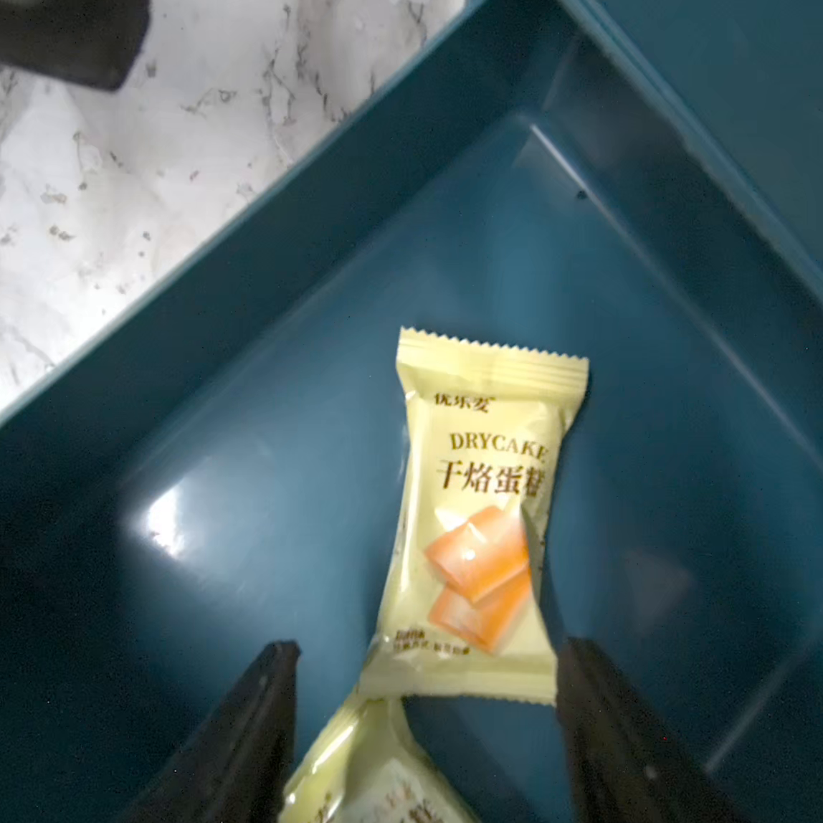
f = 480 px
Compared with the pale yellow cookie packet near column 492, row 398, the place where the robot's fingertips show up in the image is lower.
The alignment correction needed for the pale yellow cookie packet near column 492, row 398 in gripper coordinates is 20 millimetres right and 28 millimetres up.
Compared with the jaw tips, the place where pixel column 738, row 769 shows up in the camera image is lower.
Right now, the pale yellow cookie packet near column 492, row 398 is 68 millimetres from the gripper tips.
